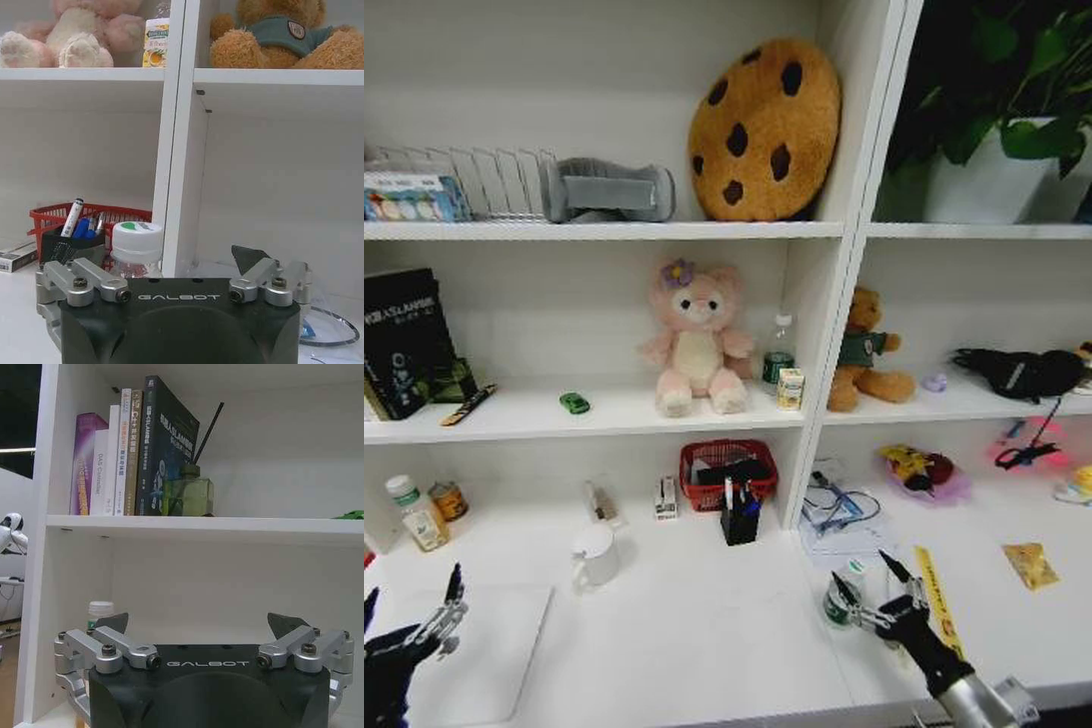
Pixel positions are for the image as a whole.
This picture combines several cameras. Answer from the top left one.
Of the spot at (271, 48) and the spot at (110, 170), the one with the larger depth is the spot at (110, 170).
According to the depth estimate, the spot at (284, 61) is 46.6 cm from the camera.
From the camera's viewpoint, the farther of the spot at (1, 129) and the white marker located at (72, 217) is the spot at (1, 129).
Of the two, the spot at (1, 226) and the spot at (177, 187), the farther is the spot at (1, 226).
